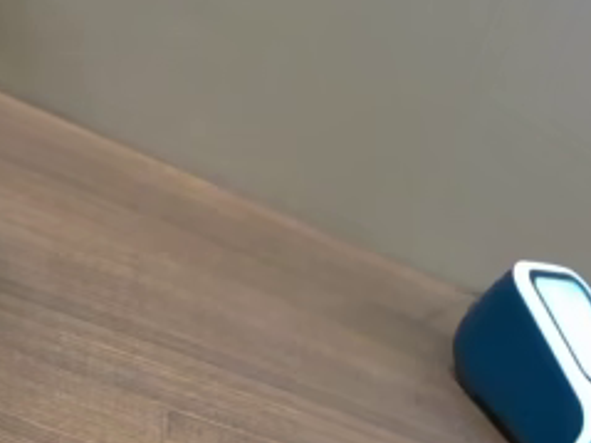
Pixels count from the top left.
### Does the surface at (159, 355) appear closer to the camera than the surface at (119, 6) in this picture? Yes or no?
Yes

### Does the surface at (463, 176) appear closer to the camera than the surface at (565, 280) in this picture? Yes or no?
No

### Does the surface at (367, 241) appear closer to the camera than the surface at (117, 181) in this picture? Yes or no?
No

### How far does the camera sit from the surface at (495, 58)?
62.5 cm

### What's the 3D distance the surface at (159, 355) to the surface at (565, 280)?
28.7 cm

